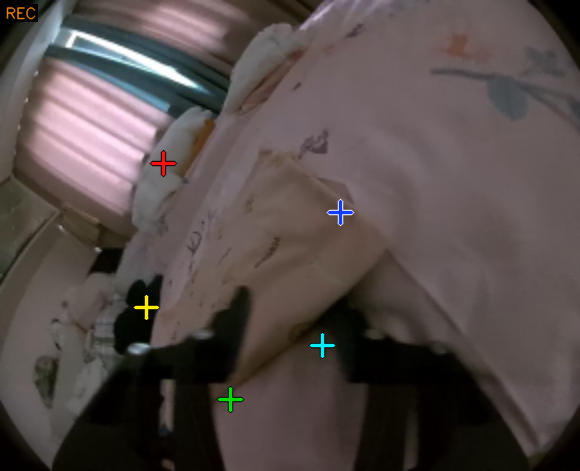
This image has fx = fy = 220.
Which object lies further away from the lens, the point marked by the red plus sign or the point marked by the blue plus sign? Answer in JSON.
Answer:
{"answer": "point marked by the red plus sign"}
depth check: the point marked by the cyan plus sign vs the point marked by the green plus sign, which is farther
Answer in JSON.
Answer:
{"answer": "point marked by the green plus sign"}
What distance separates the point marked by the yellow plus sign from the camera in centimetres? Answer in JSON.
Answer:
{"answer_cm": 61.9}
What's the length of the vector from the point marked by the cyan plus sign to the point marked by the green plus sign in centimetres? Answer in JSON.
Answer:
{"answer_cm": 10.8}
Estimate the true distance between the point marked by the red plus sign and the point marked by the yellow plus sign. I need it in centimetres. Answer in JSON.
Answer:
{"answer_cm": 49.8}
